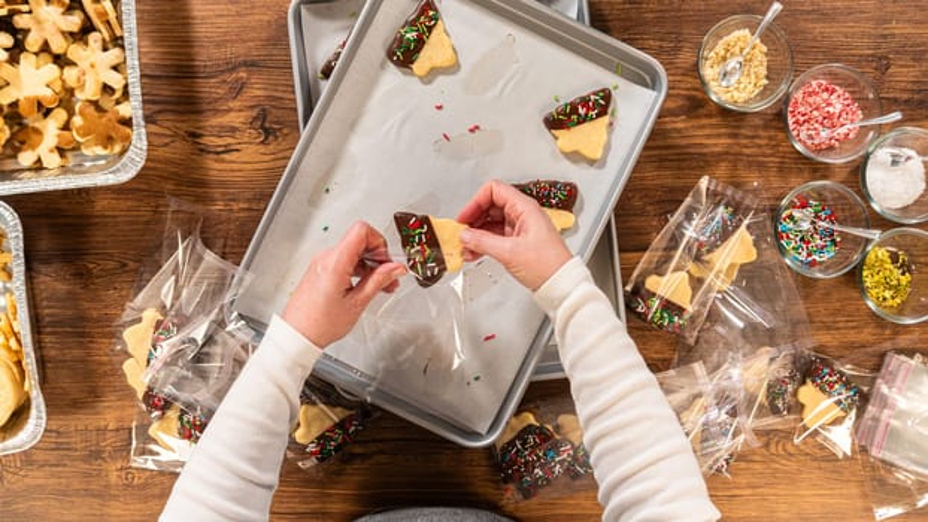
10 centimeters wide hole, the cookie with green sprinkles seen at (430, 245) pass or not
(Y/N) Y
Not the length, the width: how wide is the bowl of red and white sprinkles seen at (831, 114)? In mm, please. 104
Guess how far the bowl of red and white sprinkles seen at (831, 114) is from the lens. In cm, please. 101
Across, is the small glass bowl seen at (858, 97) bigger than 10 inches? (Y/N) N
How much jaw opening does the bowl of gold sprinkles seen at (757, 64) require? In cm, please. 10
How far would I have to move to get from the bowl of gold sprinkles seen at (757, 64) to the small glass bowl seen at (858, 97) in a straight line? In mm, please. 120
